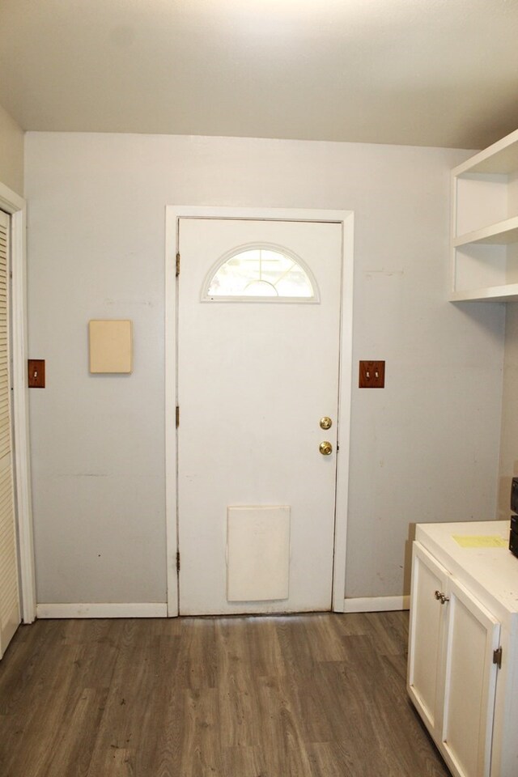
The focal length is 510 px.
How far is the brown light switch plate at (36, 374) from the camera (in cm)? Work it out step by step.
Endpoints: (36, 359), (36, 388)
Actual size ≈ 14.6 cm
Size in pixels = 388 - 359 = 29 px
Distance = focal length · actual size / size in pixels = 510 · 14.6 / 29 = 256.8 cm
